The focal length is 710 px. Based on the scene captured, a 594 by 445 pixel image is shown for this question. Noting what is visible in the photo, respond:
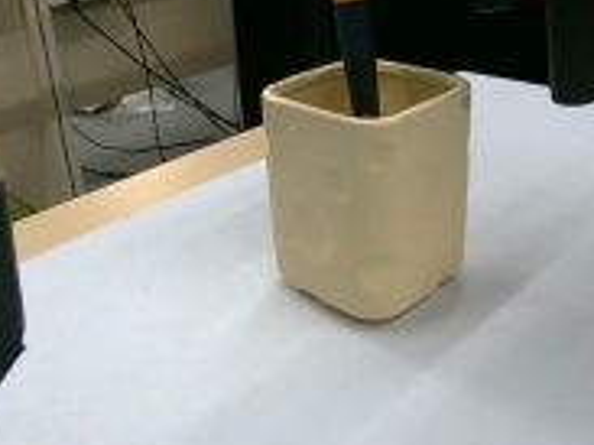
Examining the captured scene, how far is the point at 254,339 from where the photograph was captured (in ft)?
1.143

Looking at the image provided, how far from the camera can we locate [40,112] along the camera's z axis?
61.94 inches

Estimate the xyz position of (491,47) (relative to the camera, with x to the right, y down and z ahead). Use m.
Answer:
(0.360, -0.325, 1.275)

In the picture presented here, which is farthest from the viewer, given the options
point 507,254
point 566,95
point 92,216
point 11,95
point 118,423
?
point 11,95

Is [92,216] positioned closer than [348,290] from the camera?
No

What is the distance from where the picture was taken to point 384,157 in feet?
0.982

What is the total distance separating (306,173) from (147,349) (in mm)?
115

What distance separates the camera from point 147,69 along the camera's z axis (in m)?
1.693

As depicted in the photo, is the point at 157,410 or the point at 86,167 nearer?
the point at 157,410

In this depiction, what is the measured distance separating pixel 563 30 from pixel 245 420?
0.729 ft

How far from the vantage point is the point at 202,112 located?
189.4cm

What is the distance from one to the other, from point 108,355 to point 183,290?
2.35 inches

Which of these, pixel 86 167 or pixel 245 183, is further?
pixel 86 167

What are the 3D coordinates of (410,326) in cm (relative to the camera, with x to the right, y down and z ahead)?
(5.5, 5.0, 35.0)

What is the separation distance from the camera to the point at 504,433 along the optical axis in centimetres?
28.6

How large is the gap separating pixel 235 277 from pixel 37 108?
4.336 feet

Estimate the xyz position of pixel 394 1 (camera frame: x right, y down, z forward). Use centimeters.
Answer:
(19.8, -44.9, 139.4)

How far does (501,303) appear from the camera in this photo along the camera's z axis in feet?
1.186

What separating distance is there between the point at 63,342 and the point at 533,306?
235mm

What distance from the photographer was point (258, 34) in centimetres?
145.5

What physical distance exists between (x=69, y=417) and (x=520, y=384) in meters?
0.193

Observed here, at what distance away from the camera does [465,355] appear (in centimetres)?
32.8

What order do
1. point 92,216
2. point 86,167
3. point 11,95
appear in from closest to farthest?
point 92,216 < point 11,95 < point 86,167
